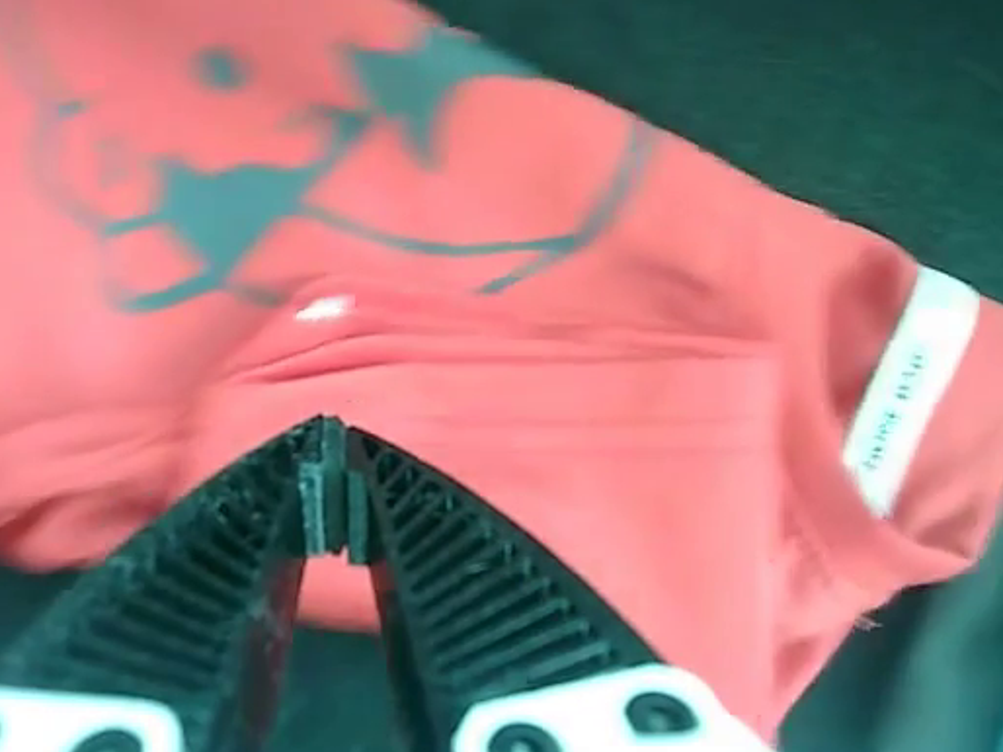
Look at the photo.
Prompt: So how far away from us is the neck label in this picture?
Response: 18.0 centimeters

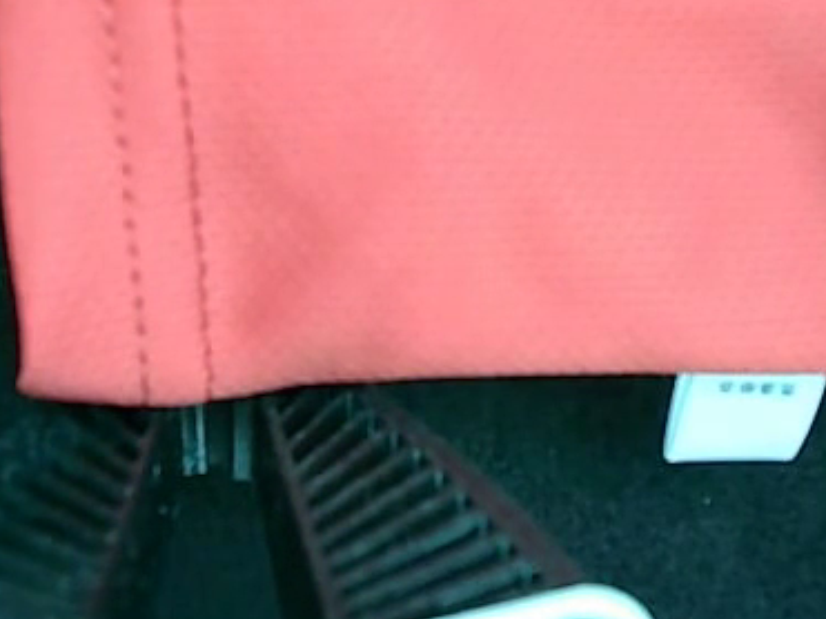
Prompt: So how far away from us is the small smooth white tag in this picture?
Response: 11.6 centimeters

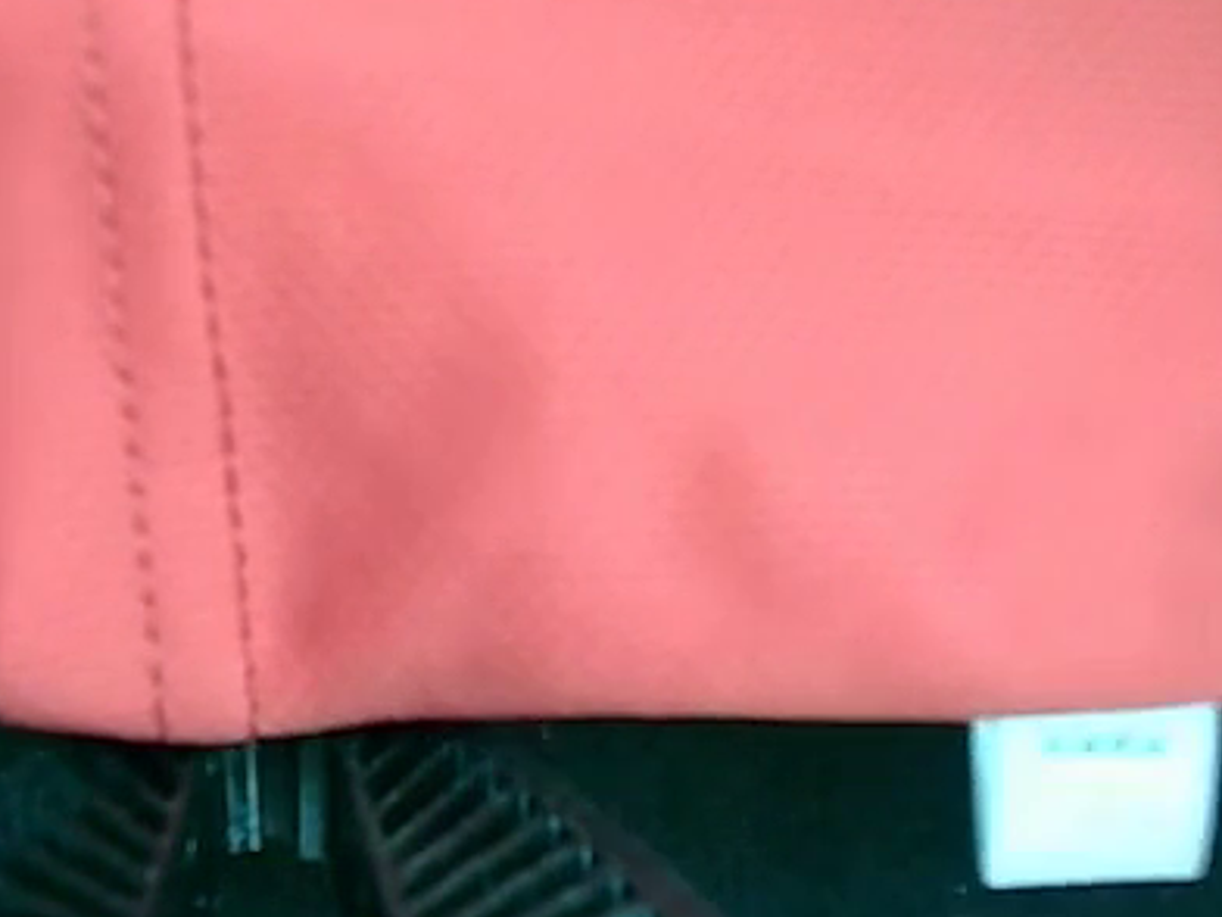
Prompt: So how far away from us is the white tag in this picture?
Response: 12.3 centimeters

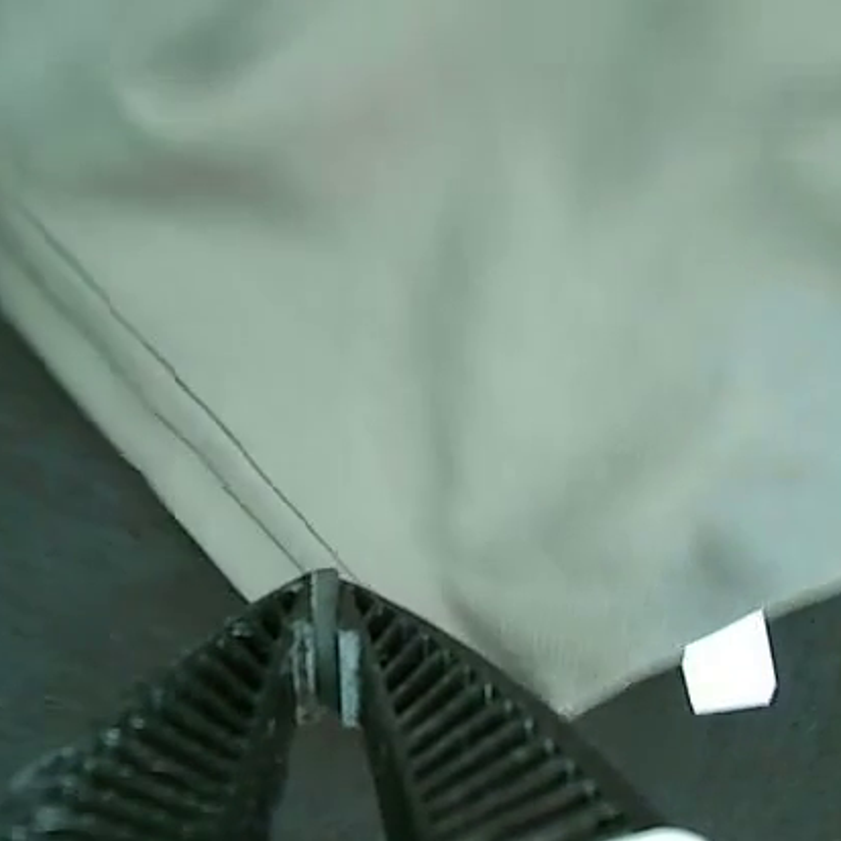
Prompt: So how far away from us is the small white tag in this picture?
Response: 19.7 centimeters

